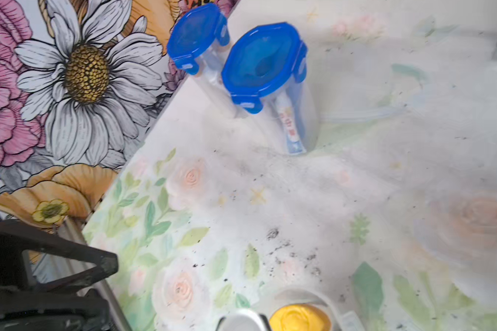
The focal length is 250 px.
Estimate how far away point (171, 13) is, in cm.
54.2
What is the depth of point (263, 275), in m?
0.323
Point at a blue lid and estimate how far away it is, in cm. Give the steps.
Pixel: (202, 26)
Edges: (172, 60), (222, 14)
Size in the image = sqrt((222 - 172)^2 + (60 - 14)^2) = 68 px
True size: about 8.1 cm
Depth = focal length * true size / size in the image = 250 * 8.1 / 68 = 29.8 cm
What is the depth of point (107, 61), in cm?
49.8
